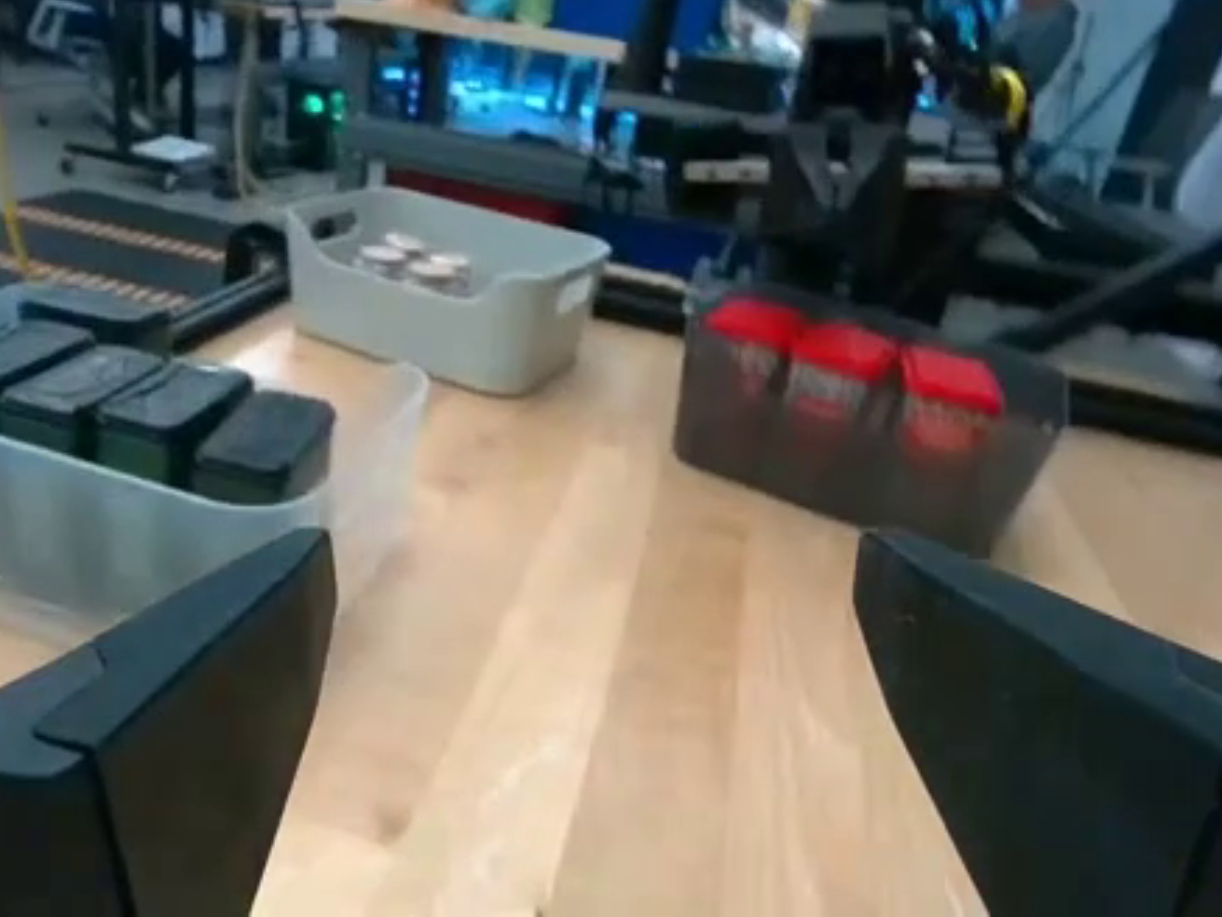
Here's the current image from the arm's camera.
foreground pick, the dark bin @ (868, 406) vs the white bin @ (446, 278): dark bin
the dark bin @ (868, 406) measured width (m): 0.183
